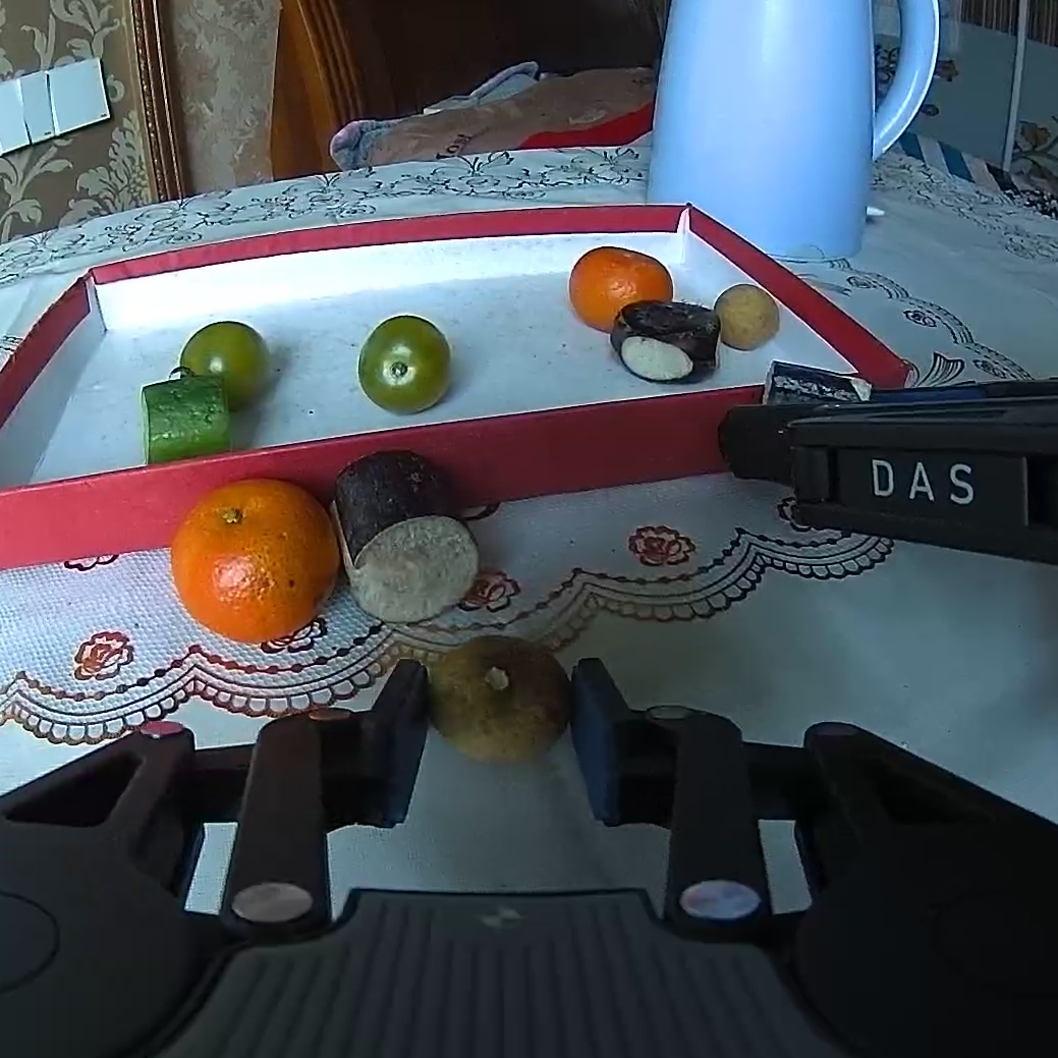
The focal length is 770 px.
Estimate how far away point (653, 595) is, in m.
0.201
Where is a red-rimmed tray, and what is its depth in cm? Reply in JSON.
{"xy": [78, 504], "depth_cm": 19.2}
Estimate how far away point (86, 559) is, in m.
0.213
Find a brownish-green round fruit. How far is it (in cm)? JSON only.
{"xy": [497, 698], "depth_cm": 14.1}
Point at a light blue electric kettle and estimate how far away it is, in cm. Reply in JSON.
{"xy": [769, 127], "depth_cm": 38.7}
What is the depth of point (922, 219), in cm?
52.0
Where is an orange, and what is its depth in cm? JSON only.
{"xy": [254, 550], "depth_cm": 17.5}
